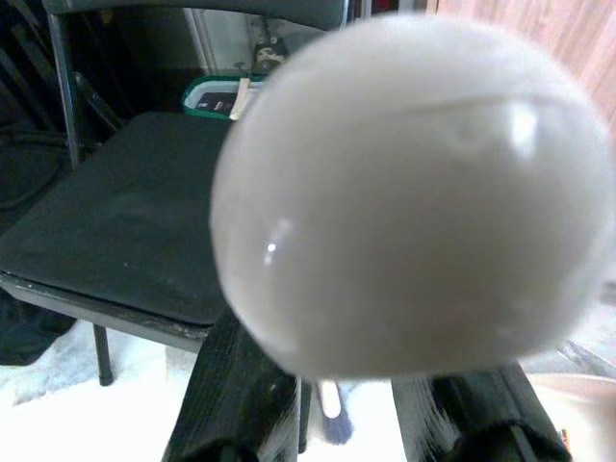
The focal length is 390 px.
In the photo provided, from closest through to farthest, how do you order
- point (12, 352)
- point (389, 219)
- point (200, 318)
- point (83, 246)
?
point (389, 219) → point (200, 318) → point (83, 246) → point (12, 352)

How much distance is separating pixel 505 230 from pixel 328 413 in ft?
2.43

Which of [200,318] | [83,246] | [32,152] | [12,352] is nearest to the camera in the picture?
[200,318]

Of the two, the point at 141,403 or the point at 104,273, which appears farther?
the point at 141,403

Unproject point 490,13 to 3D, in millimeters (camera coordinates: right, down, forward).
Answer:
(289, -355, 628)

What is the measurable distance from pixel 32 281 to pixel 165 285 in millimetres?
181

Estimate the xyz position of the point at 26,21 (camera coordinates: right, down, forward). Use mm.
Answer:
(-651, -480, 882)

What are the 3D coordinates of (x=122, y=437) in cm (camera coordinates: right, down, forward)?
(-36.7, 39.8, 74.9)

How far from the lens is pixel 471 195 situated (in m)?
0.08

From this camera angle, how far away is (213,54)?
102.6 cm

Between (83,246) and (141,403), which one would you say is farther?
(141,403)

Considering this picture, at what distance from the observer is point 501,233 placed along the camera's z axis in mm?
76

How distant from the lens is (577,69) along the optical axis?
67.5 centimetres

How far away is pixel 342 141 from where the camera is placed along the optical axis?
80mm

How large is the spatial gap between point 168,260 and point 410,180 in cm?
44.7

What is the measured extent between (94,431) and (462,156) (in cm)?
91.5

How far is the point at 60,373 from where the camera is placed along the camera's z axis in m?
0.84

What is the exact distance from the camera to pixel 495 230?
2.98 inches

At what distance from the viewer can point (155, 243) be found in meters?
0.50

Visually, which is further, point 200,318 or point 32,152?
point 32,152

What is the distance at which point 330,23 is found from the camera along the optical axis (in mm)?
458

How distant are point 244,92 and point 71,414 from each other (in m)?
0.81

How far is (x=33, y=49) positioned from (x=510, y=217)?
3.953 feet
